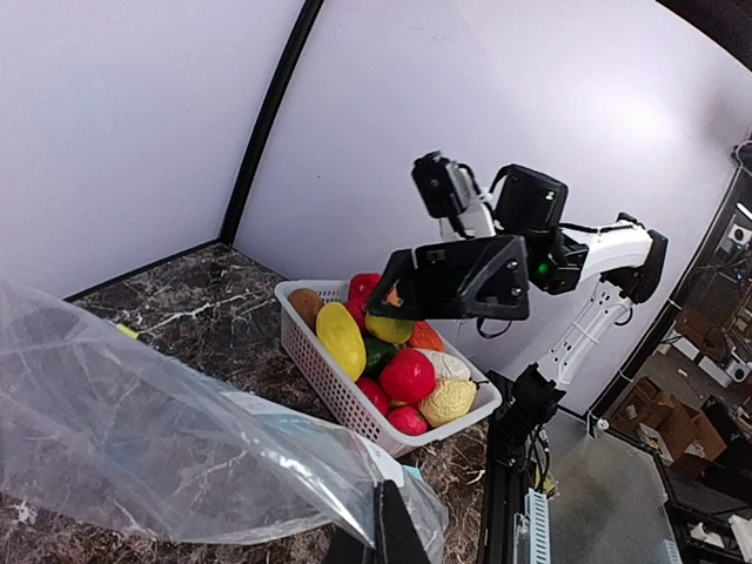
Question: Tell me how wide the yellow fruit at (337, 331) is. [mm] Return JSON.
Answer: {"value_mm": 50}

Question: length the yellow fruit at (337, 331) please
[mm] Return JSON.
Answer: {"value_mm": 103}

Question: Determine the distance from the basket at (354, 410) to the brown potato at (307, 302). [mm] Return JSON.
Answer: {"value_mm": 187}

